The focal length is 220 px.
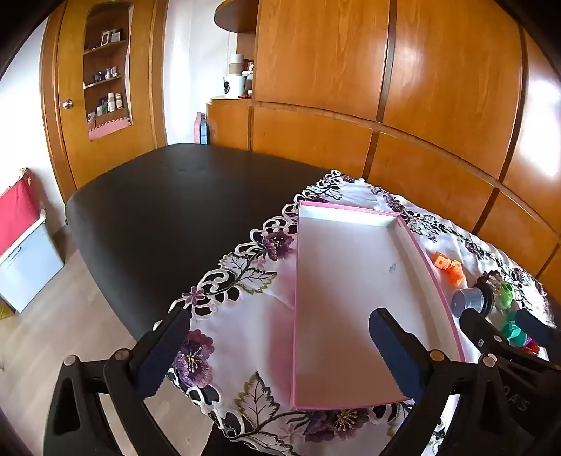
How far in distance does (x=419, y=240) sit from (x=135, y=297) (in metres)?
0.460

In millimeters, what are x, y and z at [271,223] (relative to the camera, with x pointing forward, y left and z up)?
(347, 12, 34)

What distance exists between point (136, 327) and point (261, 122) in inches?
24.76

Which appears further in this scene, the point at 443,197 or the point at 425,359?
the point at 443,197

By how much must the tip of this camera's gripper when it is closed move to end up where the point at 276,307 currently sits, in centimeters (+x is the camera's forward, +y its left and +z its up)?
(9.7, 0.3, -3.3)

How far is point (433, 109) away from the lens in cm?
34.0

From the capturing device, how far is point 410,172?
46.6cm

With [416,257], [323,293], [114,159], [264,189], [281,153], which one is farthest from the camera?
[114,159]

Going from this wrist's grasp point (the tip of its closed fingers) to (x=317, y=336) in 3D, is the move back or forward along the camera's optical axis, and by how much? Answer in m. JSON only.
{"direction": "forward", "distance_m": 0.071}

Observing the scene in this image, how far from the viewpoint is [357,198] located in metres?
0.432

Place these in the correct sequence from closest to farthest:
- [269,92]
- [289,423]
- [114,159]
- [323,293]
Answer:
[289,423] < [323,293] < [269,92] < [114,159]

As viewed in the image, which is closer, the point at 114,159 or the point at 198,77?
the point at 198,77

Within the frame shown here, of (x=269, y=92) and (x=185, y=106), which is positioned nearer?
(x=269, y=92)

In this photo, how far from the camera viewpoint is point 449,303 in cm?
23.5

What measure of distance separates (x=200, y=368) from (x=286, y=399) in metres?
0.085

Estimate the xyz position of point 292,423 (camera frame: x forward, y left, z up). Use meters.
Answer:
(0.137, -0.012, -0.152)

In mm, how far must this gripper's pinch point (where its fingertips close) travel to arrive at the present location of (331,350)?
104

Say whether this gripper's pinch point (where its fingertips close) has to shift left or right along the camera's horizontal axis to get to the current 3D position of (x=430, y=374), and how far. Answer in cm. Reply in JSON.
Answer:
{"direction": "right", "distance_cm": 5.6}

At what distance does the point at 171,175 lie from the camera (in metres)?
0.490

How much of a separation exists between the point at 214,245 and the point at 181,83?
5.222 feet

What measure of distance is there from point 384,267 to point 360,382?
0.170 metres

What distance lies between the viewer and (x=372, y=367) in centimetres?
17.3

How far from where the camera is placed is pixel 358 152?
0.514 m

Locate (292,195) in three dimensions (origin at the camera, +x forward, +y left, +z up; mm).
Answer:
(427, -28, 100)

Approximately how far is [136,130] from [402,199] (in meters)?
1.811

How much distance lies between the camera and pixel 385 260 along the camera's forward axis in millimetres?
293

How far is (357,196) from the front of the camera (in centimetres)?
43.8
